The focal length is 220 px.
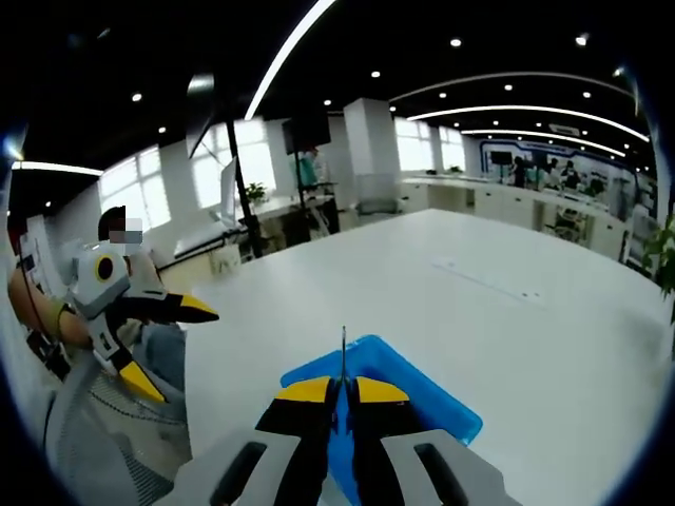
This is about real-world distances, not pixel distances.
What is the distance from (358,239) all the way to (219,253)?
453 mm

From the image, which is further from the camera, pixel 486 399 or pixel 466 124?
pixel 466 124

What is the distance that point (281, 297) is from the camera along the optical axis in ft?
1.519

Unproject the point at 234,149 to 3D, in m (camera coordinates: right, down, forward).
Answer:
(-0.417, -0.478, 0.713)

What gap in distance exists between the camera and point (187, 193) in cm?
320.2

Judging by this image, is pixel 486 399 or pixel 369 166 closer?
pixel 486 399

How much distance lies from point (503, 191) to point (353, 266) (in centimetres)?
238.9

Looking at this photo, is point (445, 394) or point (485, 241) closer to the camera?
point (445, 394)

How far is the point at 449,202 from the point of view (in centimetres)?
310.0

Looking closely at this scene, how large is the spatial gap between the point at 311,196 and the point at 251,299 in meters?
1.952

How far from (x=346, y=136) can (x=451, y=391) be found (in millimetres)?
5064

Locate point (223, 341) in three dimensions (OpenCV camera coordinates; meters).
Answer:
(-0.210, 0.127, 0.345)

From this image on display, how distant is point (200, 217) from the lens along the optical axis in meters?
3.472

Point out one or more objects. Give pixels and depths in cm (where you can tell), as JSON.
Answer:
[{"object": "container", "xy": [432, 406], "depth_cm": 17.2}, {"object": "tweezers", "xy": [344, 358]}]

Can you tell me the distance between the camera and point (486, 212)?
215.9 cm

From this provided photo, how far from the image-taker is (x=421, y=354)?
275 millimetres

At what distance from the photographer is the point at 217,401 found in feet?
0.746

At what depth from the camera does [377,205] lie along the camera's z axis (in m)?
2.457
